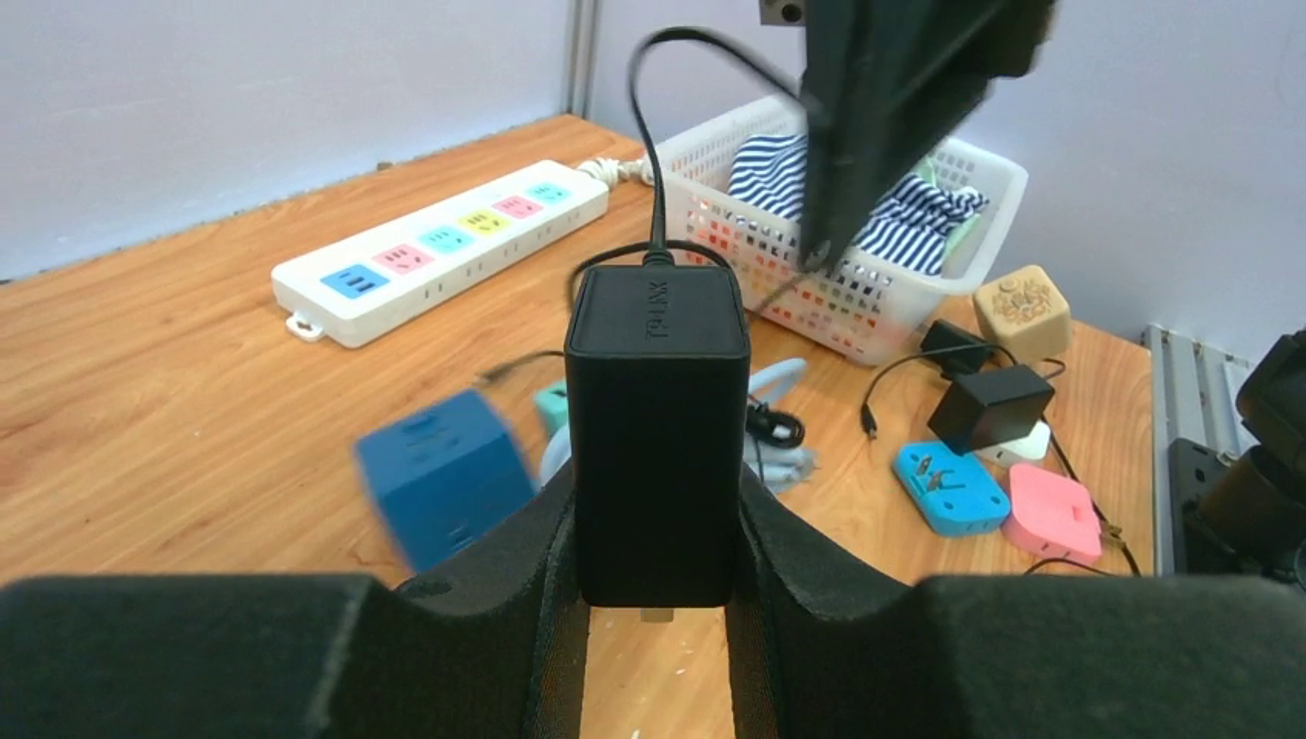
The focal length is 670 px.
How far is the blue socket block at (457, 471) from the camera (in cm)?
24.8
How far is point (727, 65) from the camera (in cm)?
77.9
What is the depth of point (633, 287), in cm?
10.5
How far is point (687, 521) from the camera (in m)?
0.100
